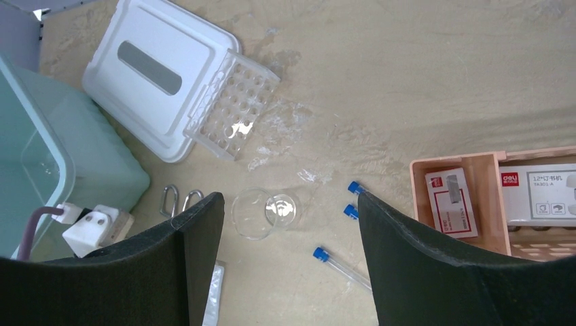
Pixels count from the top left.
[request] The white lid at pixel 162,49 remains still. In the picture, must the teal bin at pixel 68,162 travel down or up to get to it?
[reply] up
[request] For the white lid at pixel 162,49, the stationary target, which direction must the teal bin at pixel 68,162 be moved horizontally in the image?
[reply] right
